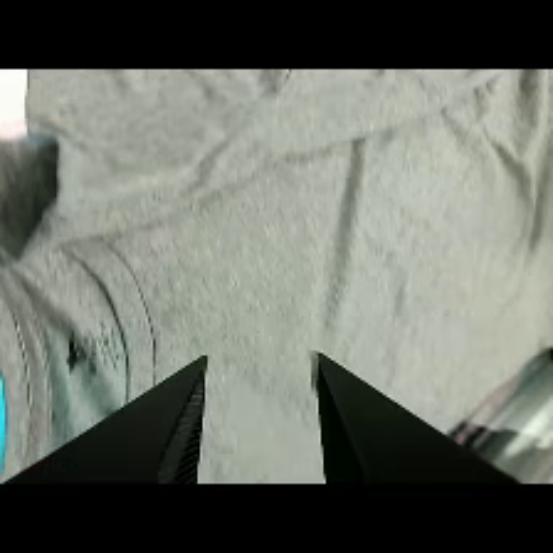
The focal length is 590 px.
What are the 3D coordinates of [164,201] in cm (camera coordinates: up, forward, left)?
(4.5, 31.6, 5.0)

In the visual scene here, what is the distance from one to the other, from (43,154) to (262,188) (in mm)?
137

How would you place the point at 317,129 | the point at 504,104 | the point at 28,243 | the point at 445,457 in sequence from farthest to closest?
the point at 504,104 > the point at 317,129 > the point at 28,243 > the point at 445,457

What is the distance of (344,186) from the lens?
41.3 centimetres

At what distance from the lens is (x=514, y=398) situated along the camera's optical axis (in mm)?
649

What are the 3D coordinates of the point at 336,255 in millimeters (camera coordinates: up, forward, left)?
(21, 413, -55)

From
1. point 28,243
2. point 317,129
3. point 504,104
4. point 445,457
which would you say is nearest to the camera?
point 445,457

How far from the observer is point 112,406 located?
307mm

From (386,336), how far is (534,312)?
0.877ft

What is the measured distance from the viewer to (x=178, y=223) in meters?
0.324

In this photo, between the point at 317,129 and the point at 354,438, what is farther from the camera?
the point at 317,129

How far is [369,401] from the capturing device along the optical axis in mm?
138

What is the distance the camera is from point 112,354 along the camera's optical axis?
303 mm

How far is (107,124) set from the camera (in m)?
0.290

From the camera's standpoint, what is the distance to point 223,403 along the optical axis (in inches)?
14.10

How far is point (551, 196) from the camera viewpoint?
2.066 ft

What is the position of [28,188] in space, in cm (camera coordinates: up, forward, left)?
(4.4, 26.7, 10.3)

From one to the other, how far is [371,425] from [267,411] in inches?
10.34

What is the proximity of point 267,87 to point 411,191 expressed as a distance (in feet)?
0.534

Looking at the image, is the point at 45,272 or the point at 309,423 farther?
the point at 309,423

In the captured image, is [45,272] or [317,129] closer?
[45,272]

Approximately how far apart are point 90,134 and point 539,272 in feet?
1.723

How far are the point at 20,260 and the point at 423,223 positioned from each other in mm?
324
